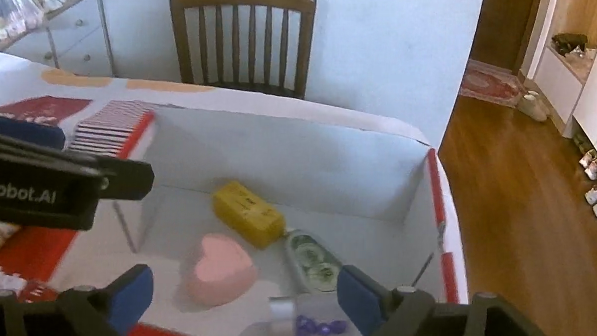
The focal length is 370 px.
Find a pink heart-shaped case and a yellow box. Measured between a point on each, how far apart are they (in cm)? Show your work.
Pink heart-shaped case: at (222, 276), depth ~ 32.3 cm
Yellow box: at (248, 213), depth ~ 36.4 cm
Offset across the image ~ 5.8 cm
Depth offset = 36.4 - 32.3 = 4.1 cm
Distance = sqrt(offset across the image**2 + depth offset**2) = sqrt(5.8**2 + 4.1**2) = 7.1 cm
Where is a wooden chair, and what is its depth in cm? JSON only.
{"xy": [245, 33], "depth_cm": 117.3}
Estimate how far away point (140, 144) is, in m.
0.343
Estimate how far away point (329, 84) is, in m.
1.245
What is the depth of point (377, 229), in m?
0.383
